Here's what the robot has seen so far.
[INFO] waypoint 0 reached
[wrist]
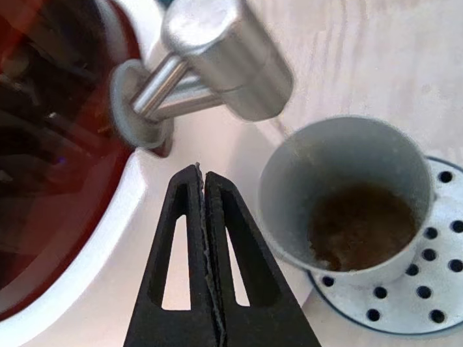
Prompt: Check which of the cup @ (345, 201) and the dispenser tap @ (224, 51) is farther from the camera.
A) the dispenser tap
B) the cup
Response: B

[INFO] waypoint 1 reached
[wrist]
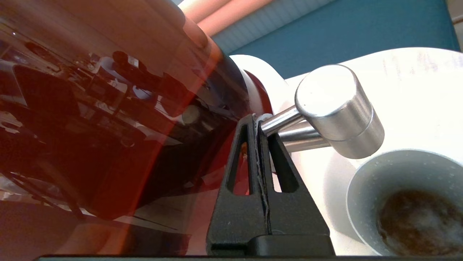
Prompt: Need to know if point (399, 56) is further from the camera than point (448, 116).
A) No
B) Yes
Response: B

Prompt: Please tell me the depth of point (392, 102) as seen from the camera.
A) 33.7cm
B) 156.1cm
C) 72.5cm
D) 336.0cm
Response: A

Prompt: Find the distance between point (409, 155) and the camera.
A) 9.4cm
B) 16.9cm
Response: B

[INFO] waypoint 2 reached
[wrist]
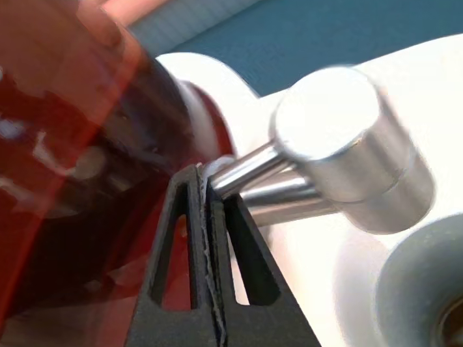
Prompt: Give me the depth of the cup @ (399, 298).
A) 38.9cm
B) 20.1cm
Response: B

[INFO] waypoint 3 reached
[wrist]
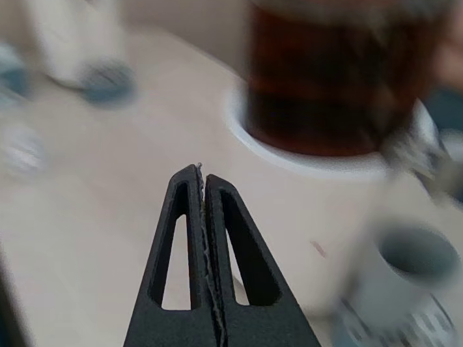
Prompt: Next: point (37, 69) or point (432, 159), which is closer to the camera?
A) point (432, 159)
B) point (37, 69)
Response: A

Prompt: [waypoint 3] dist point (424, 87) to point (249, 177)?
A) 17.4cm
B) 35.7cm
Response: A

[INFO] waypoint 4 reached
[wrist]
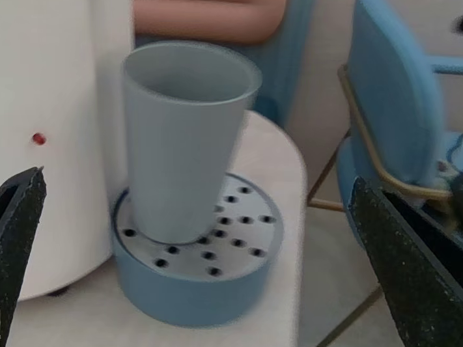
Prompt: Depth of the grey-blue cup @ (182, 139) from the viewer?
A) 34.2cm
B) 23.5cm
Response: B

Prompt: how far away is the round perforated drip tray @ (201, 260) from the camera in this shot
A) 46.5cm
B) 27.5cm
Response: B

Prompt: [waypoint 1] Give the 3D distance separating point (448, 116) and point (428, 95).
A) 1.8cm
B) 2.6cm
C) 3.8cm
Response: C

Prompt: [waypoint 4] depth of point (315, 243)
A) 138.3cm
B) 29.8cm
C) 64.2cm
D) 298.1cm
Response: A

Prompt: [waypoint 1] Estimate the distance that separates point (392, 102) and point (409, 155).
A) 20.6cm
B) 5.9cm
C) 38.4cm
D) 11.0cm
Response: A

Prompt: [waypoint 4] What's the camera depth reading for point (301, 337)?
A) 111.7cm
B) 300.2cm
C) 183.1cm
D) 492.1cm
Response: A

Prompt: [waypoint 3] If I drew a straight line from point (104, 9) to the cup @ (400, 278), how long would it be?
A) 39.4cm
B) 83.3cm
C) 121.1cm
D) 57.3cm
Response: B

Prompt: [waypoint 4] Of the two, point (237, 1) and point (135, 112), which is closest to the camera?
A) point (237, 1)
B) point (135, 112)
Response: B

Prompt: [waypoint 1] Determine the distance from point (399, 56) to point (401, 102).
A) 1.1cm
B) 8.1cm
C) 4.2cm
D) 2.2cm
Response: B

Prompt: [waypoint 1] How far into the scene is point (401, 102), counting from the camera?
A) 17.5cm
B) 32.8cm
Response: B

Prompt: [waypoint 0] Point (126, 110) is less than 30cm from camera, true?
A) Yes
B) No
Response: A

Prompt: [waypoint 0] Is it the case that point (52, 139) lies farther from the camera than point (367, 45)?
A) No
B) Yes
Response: A

